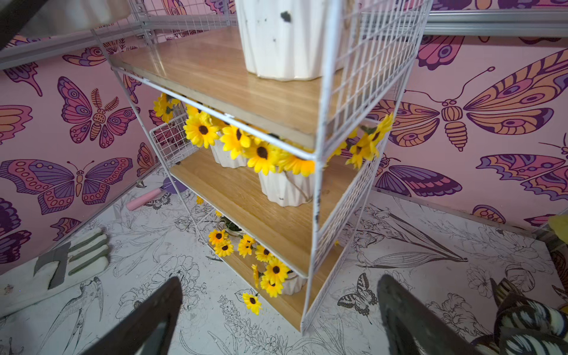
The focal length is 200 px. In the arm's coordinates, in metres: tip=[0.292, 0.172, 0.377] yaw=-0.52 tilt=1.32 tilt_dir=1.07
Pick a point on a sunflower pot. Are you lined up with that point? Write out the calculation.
Sunflower pot: at (288, 189)
Going straight down, the gripper lands: below the picture
Error right in the picture ≈ 0.003 m
Error up in the picture ≈ 0.145 m
Picture right, in the arm's axes = (cos(yaw), sin(yaw)) = (cos(-0.52), sin(-0.52)) = (0.868, -0.497)
Picture up, in the arm's axes = (-sin(yaw), cos(yaw)) = (0.497, 0.868)
Move = error right * picture right + error up * picture up = 0.003 * (0.868, -0.497) + 0.145 * (0.497, 0.868) = (0.075, 0.124) m
New position = tip + move = (0.292, 0.172) + (0.075, 0.124) = (0.367, 0.296) m
Length of the move = sqrt(0.075^2 + 0.124^2) = 0.145 m
Lined up (within 0.02 m)? 0.145 >= 0.02, so no
